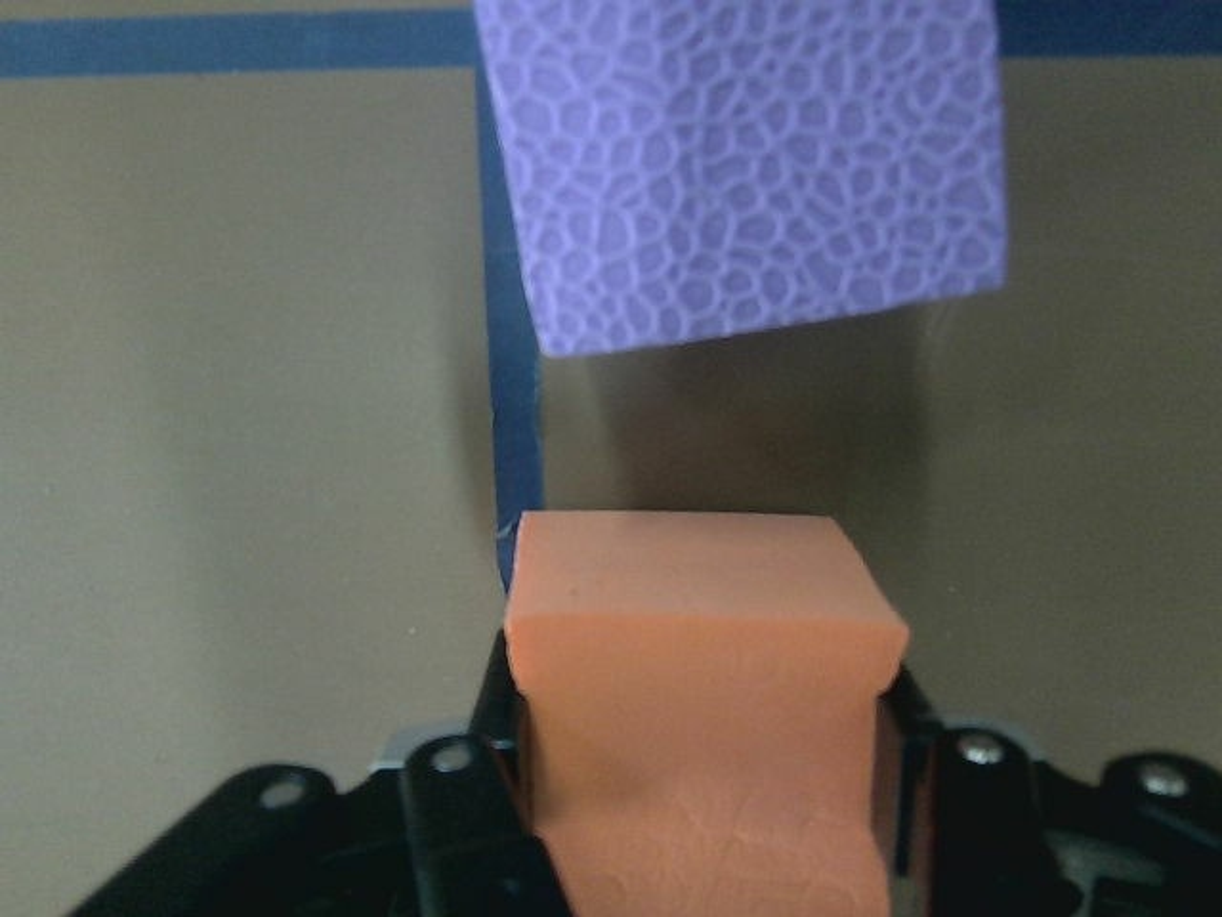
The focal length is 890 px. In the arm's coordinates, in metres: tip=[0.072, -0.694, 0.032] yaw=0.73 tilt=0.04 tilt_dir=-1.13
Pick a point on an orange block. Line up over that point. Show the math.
Orange block: pixel (707, 658)
Going straight down, the gripper lands at: (691, 672)
Error right in the image ≈ 0.001 m
Error up in the image ≈ 0.014 m
Image right, in the arm's axes = (cos(yaw), sin(yaw)) = (cos(0.73), sin(0.73)) = (0.745, 0.667)
Image up, in the arm's axes = (-sin(yaw), cos(yaw)) = (-0.667, 0.745)
Move = error right * image right + error up * image up = 0.001 * (0.745, 0.667) + 0.014 * (-0.667, 0.745) = (-0.009, 0.011) m
Target = tip + move = (0.072, -0.694) + (-0.009, 0.011) = (0.063, -0.683) m
Distance to move = sqrt((-0.009)^2 + 0.011^2) = 0.014 m
Lined up to begin with (within 0.02 m)? 0.014 < 0.02, so yes
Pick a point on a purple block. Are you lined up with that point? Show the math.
Purple block: pixel (732, 167)
Going straight down, the gripper lands at: (691, 672)
Error right in the image ≈ 0.003 m
Error up in the image ≈ 0.083 m
Image right, in the arm's axes = (cos(yaw), sin(yaw)) = (cos(0.73), sin(0.73)) = (0.745, 0.667)
Image up, in the arm's axes = (-sin(yaw), cos(yaw)) = (-0.667, 0.745)
Move = error right * image right + error up * image up = 0.003 * (0.745, 0.667) + 0.083 * (-0.667, 0.745) = (-0.053, 0.064) m
Target = tip + move = (0.072, -0.694) + (-0.053, 0.064) = (0.019, -0.630) m
Distance to move = sqrt((-0.053)^2 + 0.064^2) = 0.083 m
Lined up (within 0.02 m)? 0.083 >= 0.02, so no
